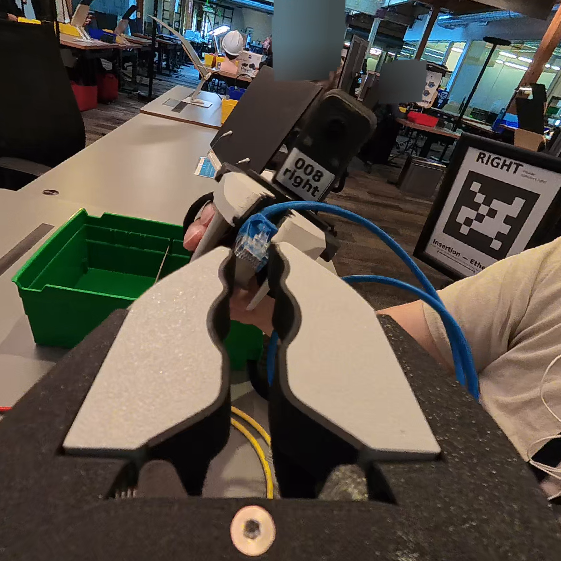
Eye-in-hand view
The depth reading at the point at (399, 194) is 428.0 centimeters.
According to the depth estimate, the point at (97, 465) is 5.9 centimeters from the camera.
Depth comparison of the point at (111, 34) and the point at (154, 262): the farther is the point at (111, 34).
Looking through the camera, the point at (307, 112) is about 77.2 centimeters away.
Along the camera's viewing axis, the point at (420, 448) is 6.6 centimeters out.
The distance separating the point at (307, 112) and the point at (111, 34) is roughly 521.2 centimeters.
